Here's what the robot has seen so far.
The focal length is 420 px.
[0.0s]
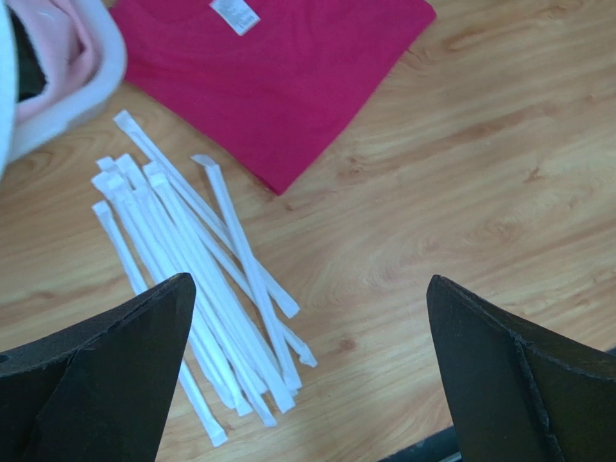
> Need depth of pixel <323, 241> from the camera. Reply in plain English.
In this image, the depth of pixel <323, 241> is roughly 39.9 cm.
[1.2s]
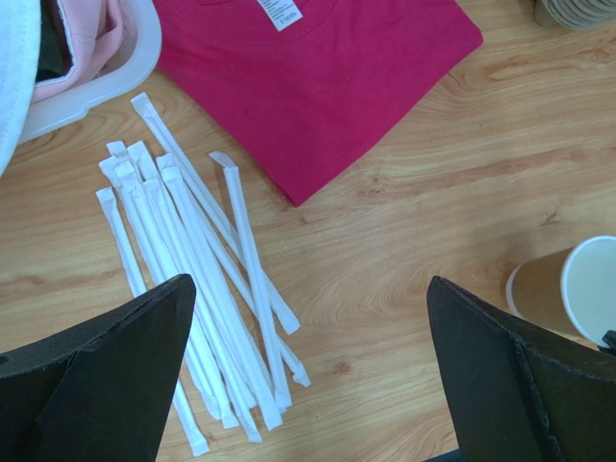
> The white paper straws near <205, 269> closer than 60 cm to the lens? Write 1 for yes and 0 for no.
1
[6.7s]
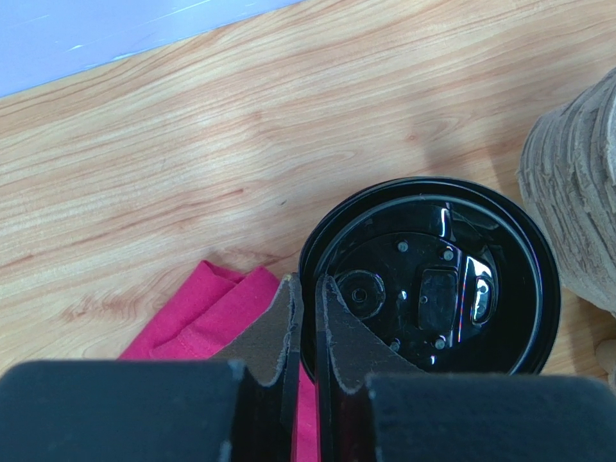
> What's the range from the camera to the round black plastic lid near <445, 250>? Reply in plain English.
The scene depth at the round black plastic lid near <445, 250> is 14.7 cm.
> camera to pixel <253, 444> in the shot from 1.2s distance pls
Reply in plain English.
Measured from the camera, pixel <253, 444> in the shot from 1.2s is 37.3 cm away.
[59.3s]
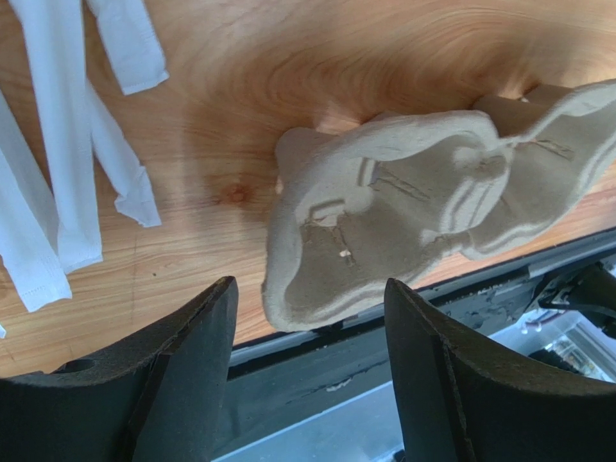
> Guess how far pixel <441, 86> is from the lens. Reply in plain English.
Pixel <441, 86> has a depth from the camera of 19.0 cm.
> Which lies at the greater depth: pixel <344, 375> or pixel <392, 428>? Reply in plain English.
Of the pair pixel <344, 375> and pixel <392, 428>, the one farther out is pixel <392, 428>.
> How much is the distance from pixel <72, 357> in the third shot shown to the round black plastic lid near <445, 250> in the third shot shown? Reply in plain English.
The real-world distance between pixel <72, 357> in the third shot shown and the round black plastic lid near <445, 250> in the third shot shown is approximately 20.9 cm.
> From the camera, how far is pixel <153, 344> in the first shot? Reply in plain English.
Measured from the camera, pixel <153, 344> in the first shot is 11.2 cm away.
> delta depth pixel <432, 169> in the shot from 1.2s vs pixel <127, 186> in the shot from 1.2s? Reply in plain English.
The depth of pixel <432, 169> in the shot from 1.2s exceeds that of pixel <127, 186> in the shot from 1.2s by 6.3 cm.
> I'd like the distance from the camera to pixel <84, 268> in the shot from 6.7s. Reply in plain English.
Relative to the camera, pixel <84, 268> in the shot from 6.7s sits at a depth of 23.4 cm.
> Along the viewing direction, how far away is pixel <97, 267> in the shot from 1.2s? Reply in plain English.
The picture puts pixel <97, 267> in the shot from 1.2s at a depth of 34.5 cm.
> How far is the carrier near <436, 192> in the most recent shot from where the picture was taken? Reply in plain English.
The picture puts the carrier near <436, 192> in the most recent shot at a depth of 18.3 cm.
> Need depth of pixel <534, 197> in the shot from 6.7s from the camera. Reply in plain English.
The camera sees pixel <534, 197> in the shot from 6.7s at a depth of 18.7 cm.
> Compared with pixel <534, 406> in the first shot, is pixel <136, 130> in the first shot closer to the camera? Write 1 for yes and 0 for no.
0
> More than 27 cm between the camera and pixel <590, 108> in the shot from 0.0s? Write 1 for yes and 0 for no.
1
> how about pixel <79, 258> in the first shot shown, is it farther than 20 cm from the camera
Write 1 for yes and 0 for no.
1
